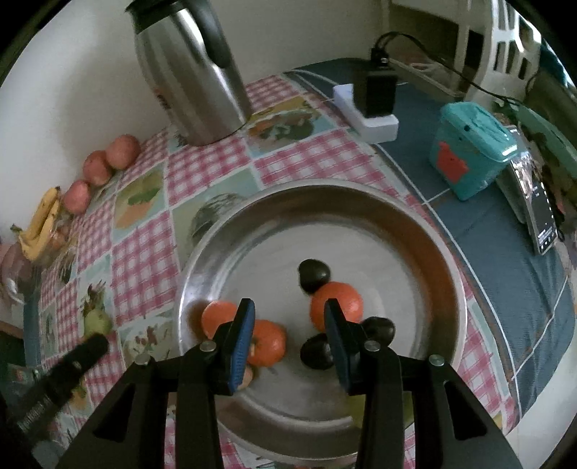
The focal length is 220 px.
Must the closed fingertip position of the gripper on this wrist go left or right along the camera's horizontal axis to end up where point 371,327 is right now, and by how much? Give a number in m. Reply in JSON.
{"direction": "right", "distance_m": 0.058}

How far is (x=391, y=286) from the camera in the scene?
166mm

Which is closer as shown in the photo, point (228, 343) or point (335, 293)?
point (228, 343)

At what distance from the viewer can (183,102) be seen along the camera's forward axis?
21.9 centimetres

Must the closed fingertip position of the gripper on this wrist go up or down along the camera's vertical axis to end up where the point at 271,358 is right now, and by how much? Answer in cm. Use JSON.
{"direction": "down", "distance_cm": 4.1}

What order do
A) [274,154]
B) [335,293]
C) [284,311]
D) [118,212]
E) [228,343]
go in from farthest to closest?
[118,212] > [274,154] > [284,311] > [335,293] > [228,343]

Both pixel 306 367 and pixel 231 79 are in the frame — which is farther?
pixel 231 79

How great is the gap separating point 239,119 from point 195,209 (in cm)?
15.1

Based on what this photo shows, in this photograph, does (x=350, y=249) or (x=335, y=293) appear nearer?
(x=335, y=293)

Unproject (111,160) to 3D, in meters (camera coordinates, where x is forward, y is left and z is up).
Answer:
(0.294, 0.331, 0.166)

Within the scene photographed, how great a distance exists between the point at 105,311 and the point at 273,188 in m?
0.271

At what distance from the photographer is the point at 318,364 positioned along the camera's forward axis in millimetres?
140

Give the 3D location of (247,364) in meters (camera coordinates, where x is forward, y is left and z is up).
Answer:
(0.156, 0.031, -0.092)

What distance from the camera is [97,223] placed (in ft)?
0.927

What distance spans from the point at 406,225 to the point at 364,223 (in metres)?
0.037

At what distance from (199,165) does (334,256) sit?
0.706 feet

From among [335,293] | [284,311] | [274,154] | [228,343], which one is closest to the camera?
[228,343]

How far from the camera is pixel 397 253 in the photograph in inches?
6.66

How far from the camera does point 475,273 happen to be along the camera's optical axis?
0.500ft

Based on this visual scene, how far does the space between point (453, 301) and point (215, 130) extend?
0.336 meters

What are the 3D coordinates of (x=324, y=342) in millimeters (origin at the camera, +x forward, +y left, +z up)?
(143, -26, -65)

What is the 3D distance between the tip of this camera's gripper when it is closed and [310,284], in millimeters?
43

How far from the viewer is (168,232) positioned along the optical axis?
236 millimetres

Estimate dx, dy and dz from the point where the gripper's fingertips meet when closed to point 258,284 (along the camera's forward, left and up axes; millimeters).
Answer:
(61, 26, 5)

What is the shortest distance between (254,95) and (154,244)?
0.983 ft

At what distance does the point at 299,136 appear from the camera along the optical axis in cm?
25.2

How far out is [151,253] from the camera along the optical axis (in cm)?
22.9
